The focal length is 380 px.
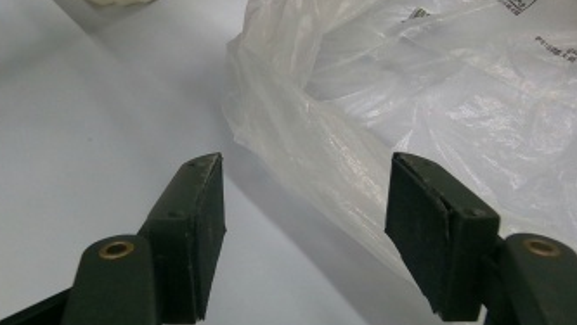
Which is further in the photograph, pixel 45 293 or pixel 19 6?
pixel 19 6

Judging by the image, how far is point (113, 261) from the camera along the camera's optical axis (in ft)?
0.210

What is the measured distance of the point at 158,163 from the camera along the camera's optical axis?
0.213 m

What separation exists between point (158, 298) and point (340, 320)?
4.20 inches

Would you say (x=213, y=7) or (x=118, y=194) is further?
(x=213, y=7)

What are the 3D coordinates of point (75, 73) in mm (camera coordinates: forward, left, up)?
(279, 159, 66)

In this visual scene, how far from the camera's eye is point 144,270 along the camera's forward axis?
6.2 cm

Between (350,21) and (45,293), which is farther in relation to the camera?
(350,21)

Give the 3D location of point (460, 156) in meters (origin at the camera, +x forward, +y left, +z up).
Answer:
(0.179, -0.081, 0.003)

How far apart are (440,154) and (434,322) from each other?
0.256 ft

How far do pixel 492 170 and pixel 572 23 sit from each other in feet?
0.346

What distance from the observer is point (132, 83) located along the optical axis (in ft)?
0.848

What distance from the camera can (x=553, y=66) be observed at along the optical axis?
7.77 inches

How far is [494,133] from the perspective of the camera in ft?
0.600

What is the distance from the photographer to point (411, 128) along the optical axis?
193 millimetres

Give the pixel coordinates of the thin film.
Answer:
(473, 111)

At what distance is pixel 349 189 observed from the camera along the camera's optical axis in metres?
0.172

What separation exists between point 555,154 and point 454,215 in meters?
0.134
